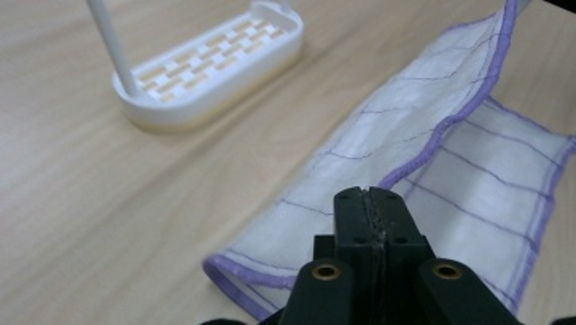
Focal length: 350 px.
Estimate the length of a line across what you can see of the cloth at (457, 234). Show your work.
Actual span ≈ 17.1 cm
Edges: (345, 121), (521, 298)
Span in the image = √((521 - 345)² + (298 - 121)²) = 250 px
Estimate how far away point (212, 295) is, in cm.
18.3
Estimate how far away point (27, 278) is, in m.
0.175
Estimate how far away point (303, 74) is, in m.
0.300
